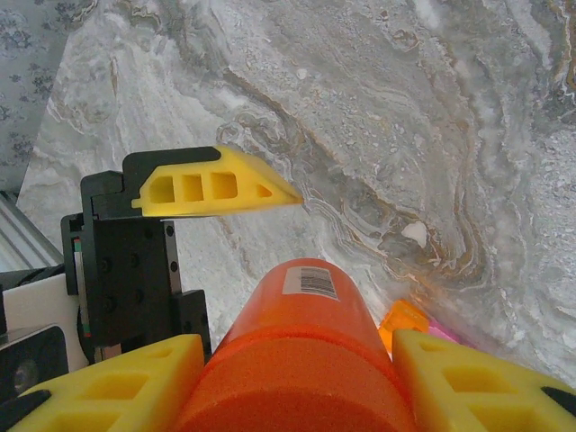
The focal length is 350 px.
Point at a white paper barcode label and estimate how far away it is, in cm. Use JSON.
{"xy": [302, 279], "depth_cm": 11.4}
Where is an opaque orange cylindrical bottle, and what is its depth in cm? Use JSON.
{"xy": [301, 364], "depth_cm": 6.5}
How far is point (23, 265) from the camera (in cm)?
54.1
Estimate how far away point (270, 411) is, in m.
0.06
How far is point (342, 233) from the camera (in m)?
0.32
